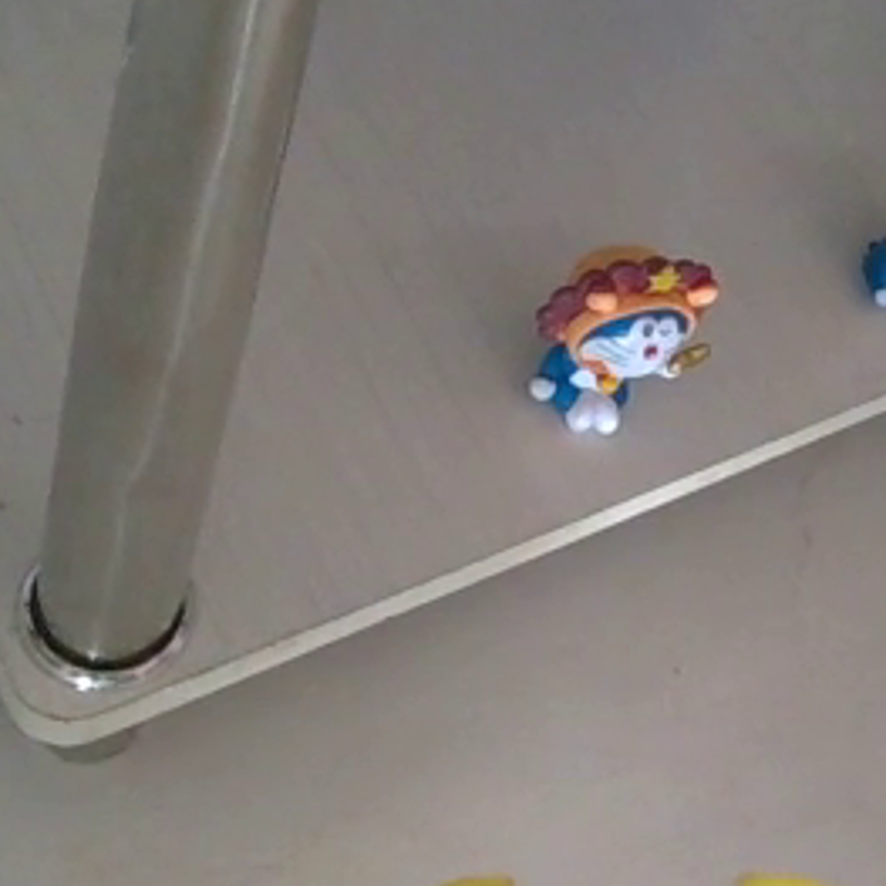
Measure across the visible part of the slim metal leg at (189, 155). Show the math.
True span ≈ 1.7 cm
Endpoints: (110, 138), (277, 175)
Span in the image = √((277 - 110)² + (175 - 138)²) = 171 px
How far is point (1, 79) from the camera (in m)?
0.29
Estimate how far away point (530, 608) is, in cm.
35.0
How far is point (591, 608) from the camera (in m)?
0.36
